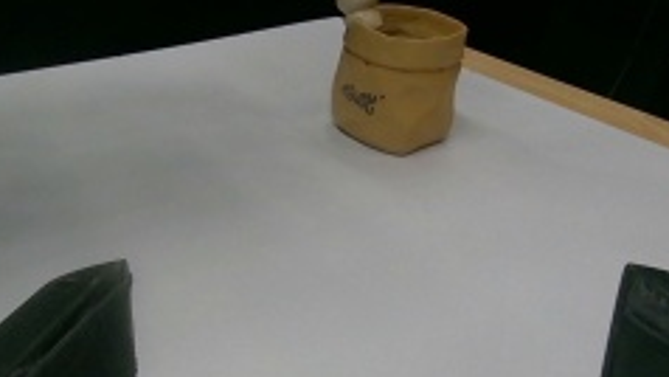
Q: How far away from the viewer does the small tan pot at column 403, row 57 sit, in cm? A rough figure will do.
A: 37 centimeters
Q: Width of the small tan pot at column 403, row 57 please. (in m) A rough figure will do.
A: 0.08 meters
